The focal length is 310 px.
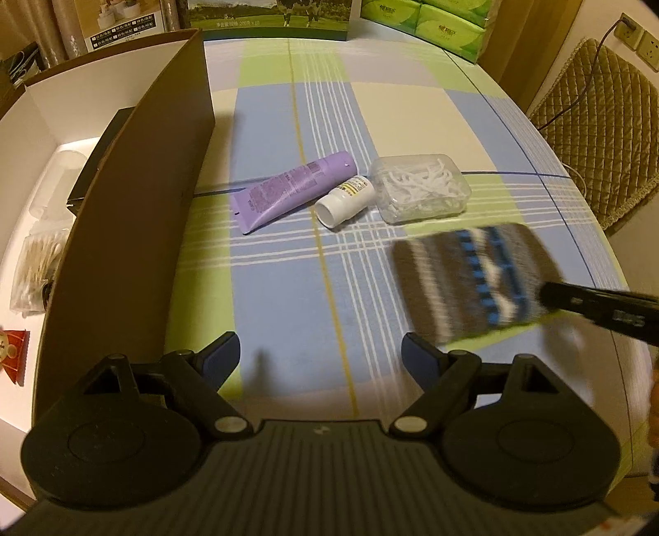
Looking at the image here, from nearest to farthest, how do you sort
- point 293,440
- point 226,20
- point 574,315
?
point 293,440, point 574,315, point 226,20

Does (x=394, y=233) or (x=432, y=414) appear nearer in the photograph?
(x=432, y=414)

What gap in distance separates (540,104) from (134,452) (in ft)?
3.45

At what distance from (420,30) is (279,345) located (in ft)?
2.01

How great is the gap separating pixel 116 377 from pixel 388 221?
0.23 meters

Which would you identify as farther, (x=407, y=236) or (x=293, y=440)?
(x=407, y=236)

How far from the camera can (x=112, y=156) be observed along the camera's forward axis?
4.61 inches

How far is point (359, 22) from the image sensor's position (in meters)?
0.49

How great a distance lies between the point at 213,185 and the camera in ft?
0.86

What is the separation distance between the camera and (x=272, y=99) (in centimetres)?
32.7

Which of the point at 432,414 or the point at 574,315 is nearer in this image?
the point at 432,414

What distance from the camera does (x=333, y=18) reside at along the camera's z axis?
1.267ft

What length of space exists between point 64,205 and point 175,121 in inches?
6.94

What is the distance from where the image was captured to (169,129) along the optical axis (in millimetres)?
182

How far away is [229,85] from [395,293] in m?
0.33

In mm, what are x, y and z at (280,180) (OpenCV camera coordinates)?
(-35, -68, 251)

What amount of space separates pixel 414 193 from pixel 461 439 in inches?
8.80

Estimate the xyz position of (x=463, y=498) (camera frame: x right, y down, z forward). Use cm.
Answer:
(2.4, 4.1, 3.7)

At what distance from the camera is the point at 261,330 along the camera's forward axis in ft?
0.68

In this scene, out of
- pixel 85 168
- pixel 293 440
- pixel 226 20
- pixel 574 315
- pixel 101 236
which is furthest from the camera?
pixel 226 20

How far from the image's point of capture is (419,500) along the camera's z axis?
38 mm

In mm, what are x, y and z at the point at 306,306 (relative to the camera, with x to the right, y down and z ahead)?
(-11, 32, 217)

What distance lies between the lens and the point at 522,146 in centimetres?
33.8
